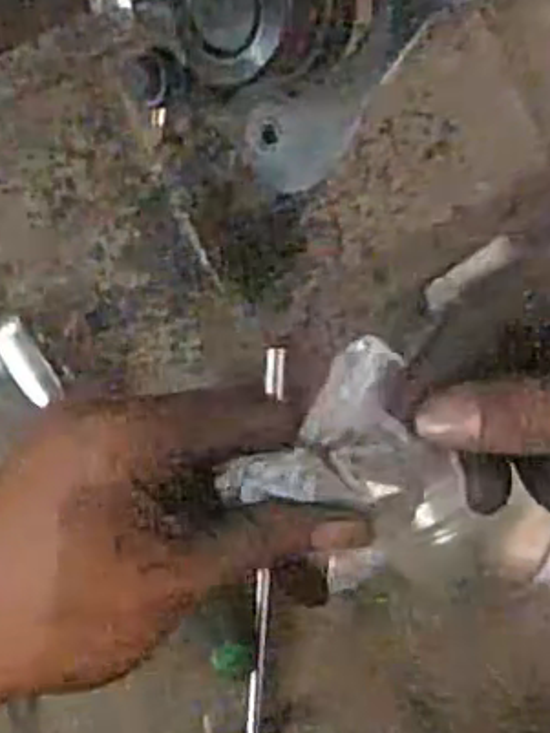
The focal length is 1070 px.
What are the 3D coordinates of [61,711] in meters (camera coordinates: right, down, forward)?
(-0.131, 0.211, 0.629)

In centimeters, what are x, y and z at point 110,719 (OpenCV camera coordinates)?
(-10.0, 21.6, 63.1)

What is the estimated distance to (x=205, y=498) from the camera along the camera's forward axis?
1.094 feet

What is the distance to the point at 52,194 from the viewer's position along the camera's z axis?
2.076ft

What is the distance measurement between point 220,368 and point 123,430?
1.036 feet

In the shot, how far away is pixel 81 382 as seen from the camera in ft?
2.07

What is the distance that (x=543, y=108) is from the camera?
64.9 cm

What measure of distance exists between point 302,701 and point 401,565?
102 millimetres

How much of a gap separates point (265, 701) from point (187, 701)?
48mm

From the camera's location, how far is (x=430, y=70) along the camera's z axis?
0.64 m

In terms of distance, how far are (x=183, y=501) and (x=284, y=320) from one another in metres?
0.31

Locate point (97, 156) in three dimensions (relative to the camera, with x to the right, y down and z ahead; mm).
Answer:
(-103, -120, 634)

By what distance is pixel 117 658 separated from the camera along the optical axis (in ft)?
1.04

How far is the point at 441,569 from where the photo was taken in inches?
24.84

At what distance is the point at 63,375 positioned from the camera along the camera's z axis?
0.63 meters

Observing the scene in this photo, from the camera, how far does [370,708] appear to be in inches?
24.83

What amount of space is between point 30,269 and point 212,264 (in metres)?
0.11

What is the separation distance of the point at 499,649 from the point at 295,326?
224mm
